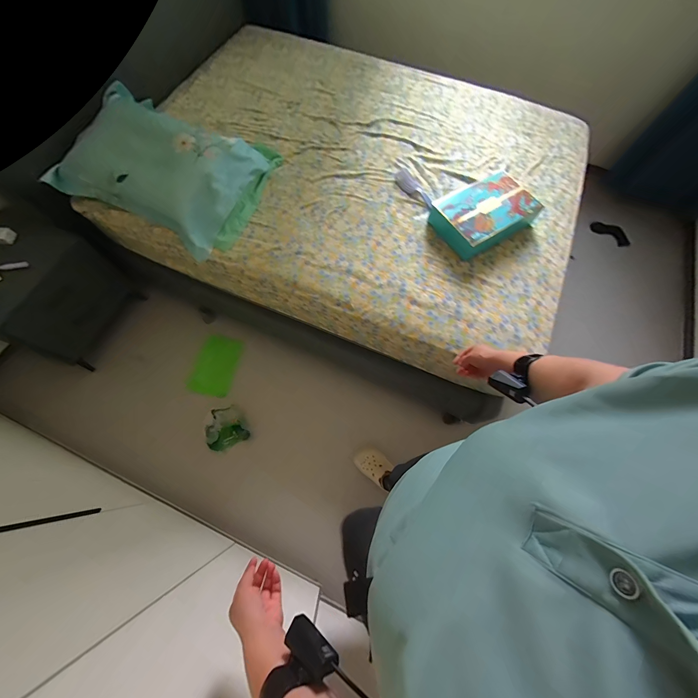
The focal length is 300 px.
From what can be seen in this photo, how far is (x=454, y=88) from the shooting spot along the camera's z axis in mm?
1478

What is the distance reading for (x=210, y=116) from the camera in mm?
1348

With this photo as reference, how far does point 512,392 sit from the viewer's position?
50.0 centimetres

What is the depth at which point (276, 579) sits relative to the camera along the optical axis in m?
0.536

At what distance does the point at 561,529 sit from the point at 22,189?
5.584ft

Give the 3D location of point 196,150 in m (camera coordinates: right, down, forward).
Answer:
(-0.530, -0.688, 1.037)

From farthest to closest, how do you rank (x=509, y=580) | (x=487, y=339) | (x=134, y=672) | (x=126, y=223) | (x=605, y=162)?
(x=605, y=162) > (x=126, y=223) > (x=487, y=339) > (x=134, y=672) > (x=509, y=580)

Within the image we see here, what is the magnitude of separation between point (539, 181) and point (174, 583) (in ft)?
6.368

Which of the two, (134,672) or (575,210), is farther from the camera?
(575,210)

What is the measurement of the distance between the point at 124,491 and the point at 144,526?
0.822 ft

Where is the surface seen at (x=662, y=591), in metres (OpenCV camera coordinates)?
(0.142, 0.110, 0.135)

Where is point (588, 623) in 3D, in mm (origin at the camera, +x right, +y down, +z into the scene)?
(116, 133, 144)

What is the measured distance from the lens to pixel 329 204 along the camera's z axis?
1188 mm

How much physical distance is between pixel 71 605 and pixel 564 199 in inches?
79.39

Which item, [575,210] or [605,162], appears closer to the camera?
[575,210]

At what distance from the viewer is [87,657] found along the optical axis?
451 mm

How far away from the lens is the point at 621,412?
0.218 metres

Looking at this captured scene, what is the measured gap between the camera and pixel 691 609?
0.420 feet

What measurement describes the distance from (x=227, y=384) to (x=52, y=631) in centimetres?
88.2

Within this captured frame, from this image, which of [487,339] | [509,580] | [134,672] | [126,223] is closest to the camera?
[509,580]

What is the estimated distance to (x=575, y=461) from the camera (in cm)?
21.0

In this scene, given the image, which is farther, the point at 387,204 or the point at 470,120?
the point at 470,120

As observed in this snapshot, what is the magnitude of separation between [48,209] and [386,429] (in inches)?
63.90
